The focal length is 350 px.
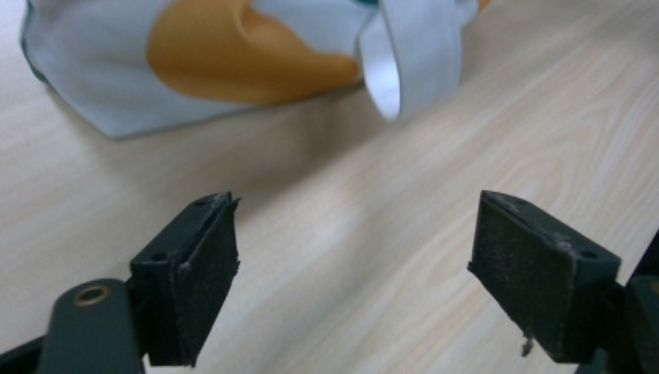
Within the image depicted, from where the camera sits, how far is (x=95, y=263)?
5.96 inches

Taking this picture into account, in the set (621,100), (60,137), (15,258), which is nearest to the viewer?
(15,258)

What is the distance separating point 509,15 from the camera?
1.080 ft

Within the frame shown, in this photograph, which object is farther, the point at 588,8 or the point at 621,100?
the point at 588,8

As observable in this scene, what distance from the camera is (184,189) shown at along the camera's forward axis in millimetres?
178

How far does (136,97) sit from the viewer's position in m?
0.17

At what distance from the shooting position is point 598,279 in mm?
65

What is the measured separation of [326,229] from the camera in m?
0.17

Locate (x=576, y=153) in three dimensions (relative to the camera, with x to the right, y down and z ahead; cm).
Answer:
(16.4, -2.2, 23.1)

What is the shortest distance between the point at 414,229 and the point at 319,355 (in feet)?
0.26

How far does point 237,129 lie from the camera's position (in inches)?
8.06

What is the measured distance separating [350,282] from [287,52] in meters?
0.11

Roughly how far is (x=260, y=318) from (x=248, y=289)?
0.01m

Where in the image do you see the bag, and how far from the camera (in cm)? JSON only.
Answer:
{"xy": [187, 58], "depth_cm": 15.6}

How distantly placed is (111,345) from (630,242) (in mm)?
249

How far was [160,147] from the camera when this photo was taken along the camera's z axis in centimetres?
19.1

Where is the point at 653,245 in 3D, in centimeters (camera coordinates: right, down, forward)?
(18.3, 3.3, 19.7)

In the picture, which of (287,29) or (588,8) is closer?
(287,29)
